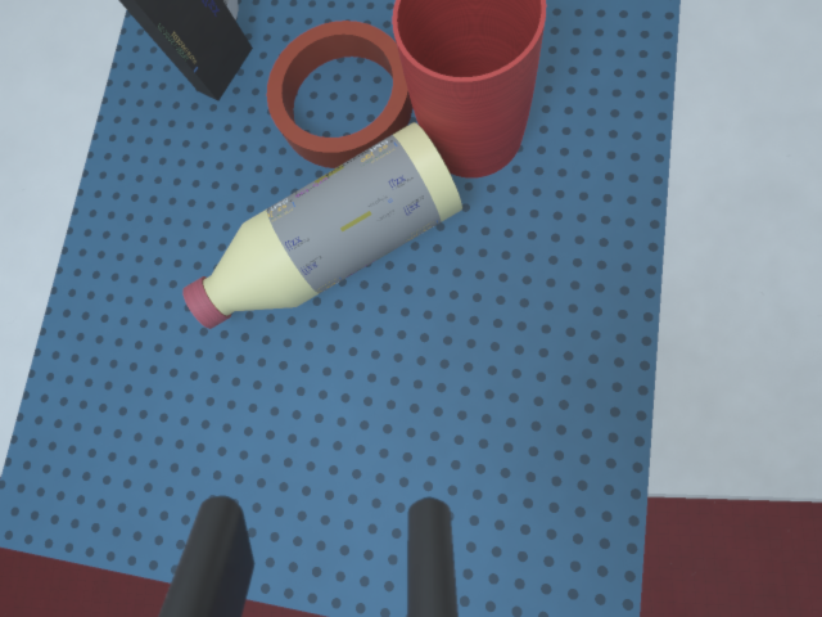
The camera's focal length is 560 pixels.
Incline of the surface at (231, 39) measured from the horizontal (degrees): 90
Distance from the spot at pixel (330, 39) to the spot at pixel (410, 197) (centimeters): 15
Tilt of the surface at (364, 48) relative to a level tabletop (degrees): 90
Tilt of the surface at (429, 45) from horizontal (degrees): 89
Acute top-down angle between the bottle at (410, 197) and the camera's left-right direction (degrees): 29
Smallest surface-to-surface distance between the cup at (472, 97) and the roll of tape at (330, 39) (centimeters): 1
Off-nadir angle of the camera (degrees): 14
